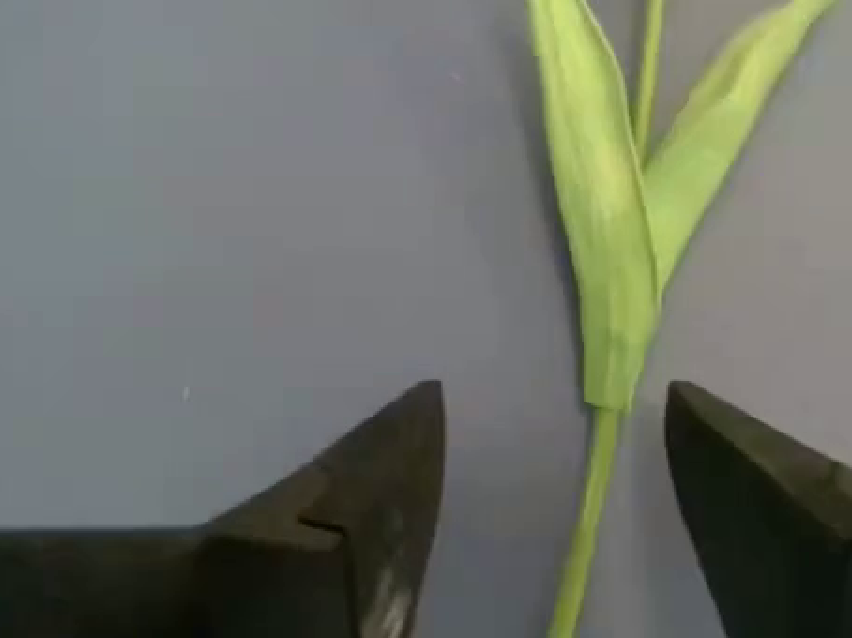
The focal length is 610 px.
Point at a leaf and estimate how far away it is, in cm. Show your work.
Location: (691, 162)
Edge pixels: (690, 99), (748, 133)
Apparent span = sqrt((748 - 690)^2 + (133 - 99)^2) = 67 px
Real span: about 1.4 cm
Distance from the camera = focal length * real span / apparent span = 610 * 1.4 / 67 = 12.7 cm
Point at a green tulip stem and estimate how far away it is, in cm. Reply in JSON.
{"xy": [608, 419], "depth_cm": 12.0}
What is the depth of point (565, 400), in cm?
12.3
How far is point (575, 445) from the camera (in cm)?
12.0
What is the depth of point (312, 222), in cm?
14.2
